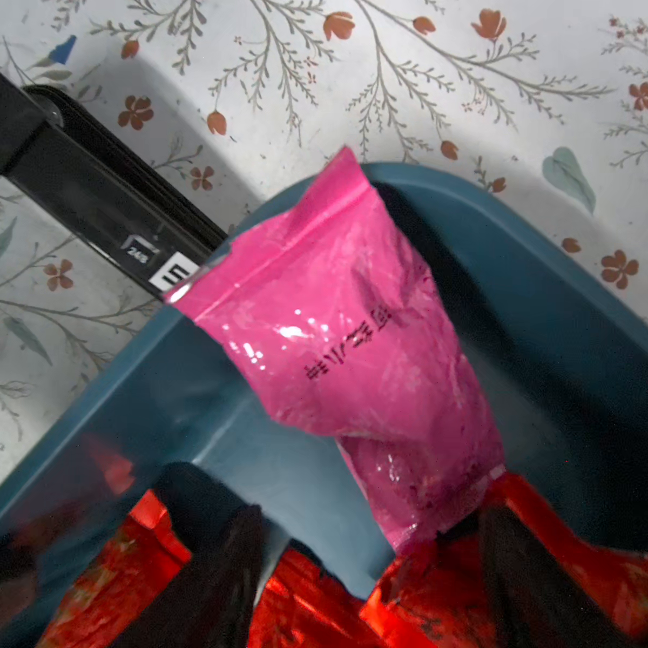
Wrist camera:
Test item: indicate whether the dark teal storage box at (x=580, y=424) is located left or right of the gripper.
right
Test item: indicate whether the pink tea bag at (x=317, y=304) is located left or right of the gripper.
left
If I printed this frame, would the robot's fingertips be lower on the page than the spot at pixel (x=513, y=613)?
no
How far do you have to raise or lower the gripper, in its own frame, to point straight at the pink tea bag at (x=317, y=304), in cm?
5.1 up
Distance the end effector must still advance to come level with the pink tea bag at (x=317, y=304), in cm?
1.7
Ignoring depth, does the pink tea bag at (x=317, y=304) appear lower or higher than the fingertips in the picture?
higher
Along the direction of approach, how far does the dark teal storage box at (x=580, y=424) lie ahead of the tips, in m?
0.050
